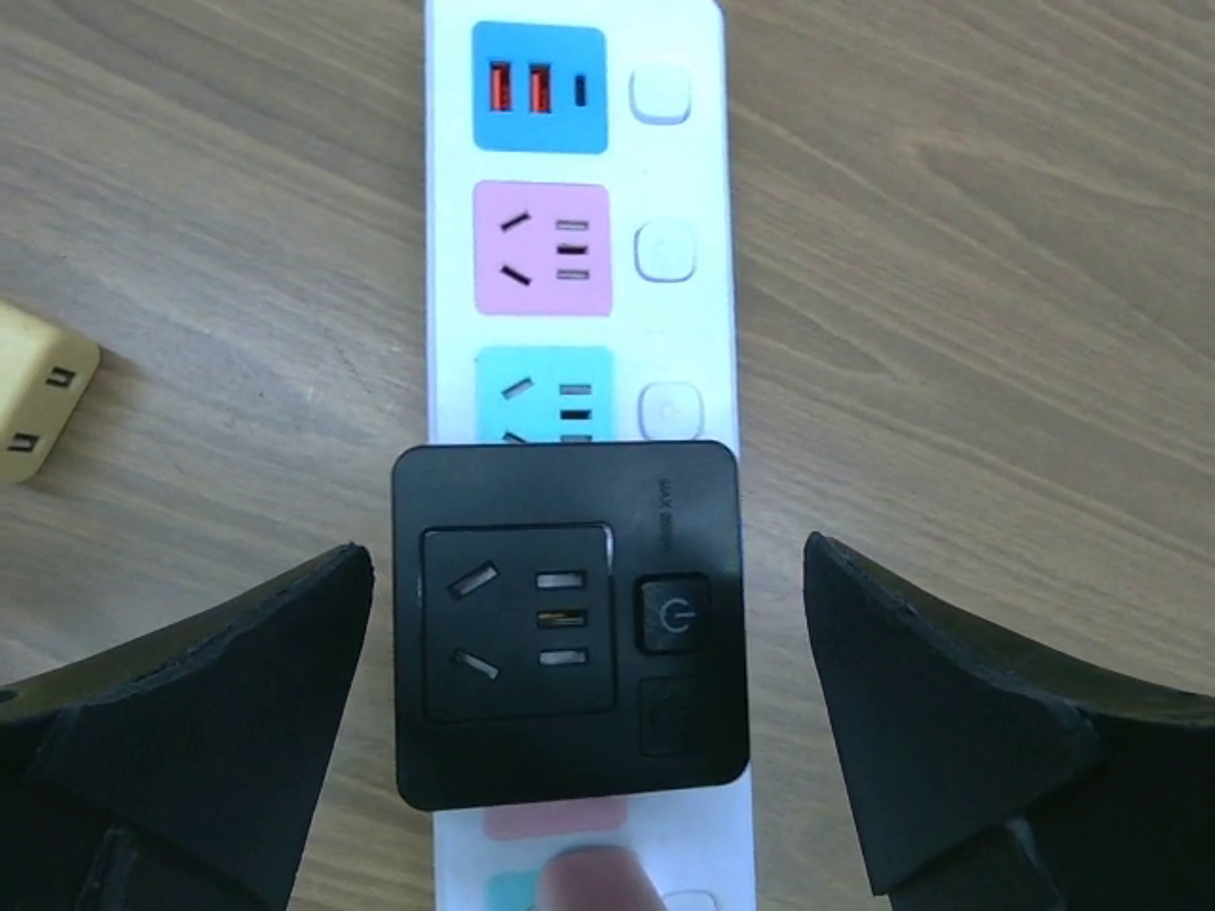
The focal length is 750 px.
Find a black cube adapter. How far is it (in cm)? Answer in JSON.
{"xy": [572, 640], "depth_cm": 12.3}
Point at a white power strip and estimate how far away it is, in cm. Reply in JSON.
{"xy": [579, 255], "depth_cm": 18.7}
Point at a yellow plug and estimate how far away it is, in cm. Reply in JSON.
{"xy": [48, 361], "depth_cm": 17.4}
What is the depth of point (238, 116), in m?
0.206
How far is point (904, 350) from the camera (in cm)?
23.2
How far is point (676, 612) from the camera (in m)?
0.124
